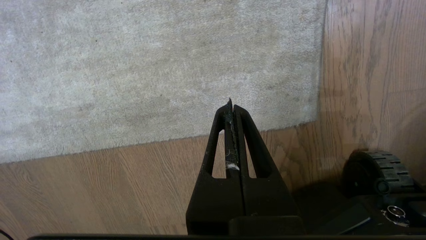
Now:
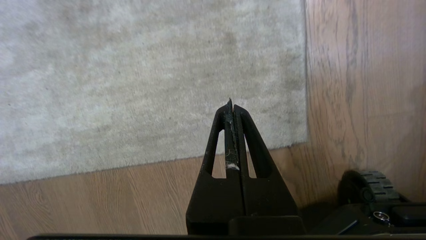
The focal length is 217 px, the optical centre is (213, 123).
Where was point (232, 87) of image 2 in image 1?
[233, 58]
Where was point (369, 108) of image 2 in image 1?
[391, 82]
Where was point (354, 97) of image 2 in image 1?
[376, 70]
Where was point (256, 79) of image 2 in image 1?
[262, 49]
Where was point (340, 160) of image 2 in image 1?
[350, 139]
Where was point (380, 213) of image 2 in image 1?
[395, 207]
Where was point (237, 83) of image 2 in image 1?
[239, 54]
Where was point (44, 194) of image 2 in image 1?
[32, 175]
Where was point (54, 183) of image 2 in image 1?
[40, 164]
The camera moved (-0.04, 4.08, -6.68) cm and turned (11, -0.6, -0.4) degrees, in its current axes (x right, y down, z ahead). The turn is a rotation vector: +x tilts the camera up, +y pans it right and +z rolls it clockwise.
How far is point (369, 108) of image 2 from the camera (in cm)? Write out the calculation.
Match in image 1: (391, 82)
Lens distortion: small
Without the rotation = (391, 82) rotated by (-11, 0.6, 0.4) degrees = (392, 125)
Shift in x = 392 - 369 = 23 px
Pixels from centre = 392 - 213 = 179 px
Depth = (focal length * move right - pixels from centre * move ahead) / shift = (217 * (-0.04) - 179 * (-6.68)) / 23 = (-8.68 - (-1195.72)) / 23 = 1187.04 / 23 = 51.6 cm
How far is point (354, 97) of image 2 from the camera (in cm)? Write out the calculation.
Match in image 1: (376, 70)
Lens distortion: small
Without the rotation = (376, 70) rotated by (-11, 0.6, 0.4) degrees = (375, 114)
Shift in x = 375 - 354 = 21 px
Pixels from centre = 375 - 213 = 162 px
Depth = (focal length * move right - pixels from centre * move ahead) / shift = (217 * (-0.04) - 162 * (-6.68)) / 21 = (-8.68 - (-1082.16)) / 21 = 1073.48 / 21 = 51.1 cm
